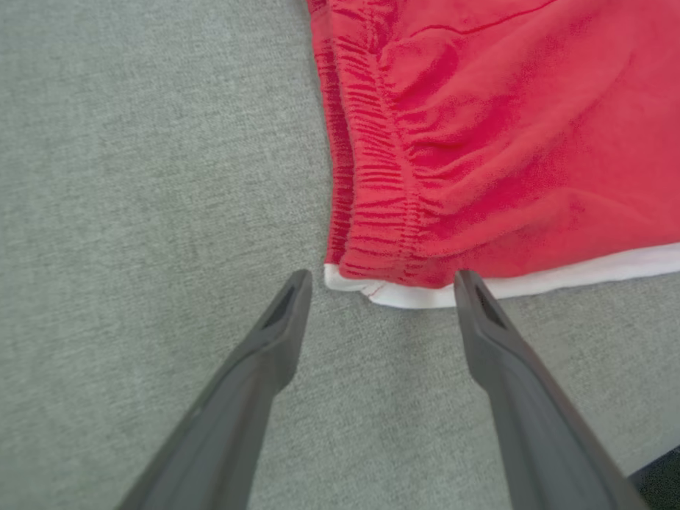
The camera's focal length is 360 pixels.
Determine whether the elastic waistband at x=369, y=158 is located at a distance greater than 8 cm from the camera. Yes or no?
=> Yes.
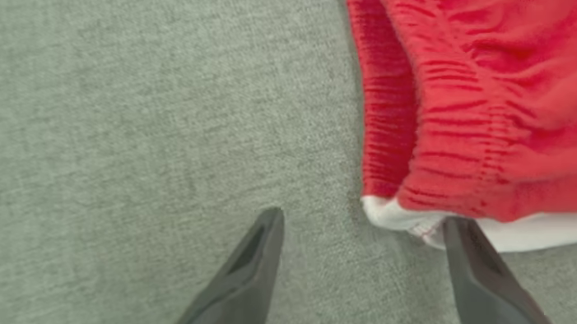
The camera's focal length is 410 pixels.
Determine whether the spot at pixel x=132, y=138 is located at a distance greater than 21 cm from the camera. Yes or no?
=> No.
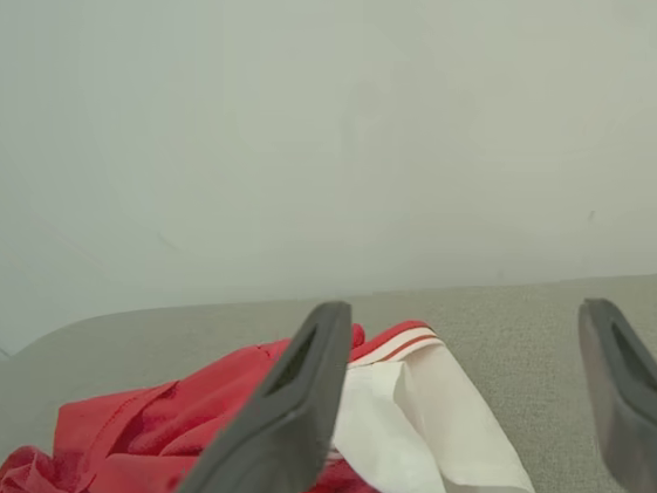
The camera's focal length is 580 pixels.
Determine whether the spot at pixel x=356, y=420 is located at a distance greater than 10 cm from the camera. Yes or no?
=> Yes.
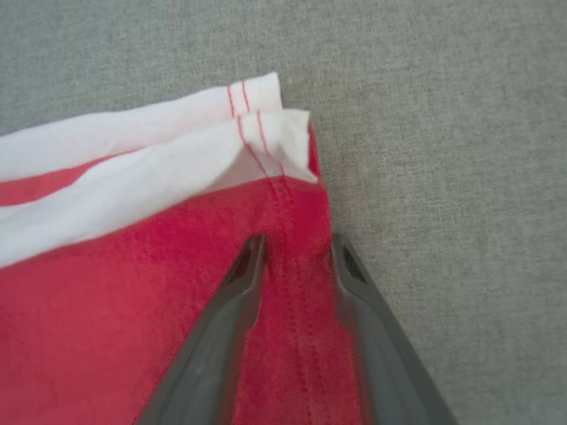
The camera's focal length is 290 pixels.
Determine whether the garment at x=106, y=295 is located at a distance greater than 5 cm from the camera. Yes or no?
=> Yes.
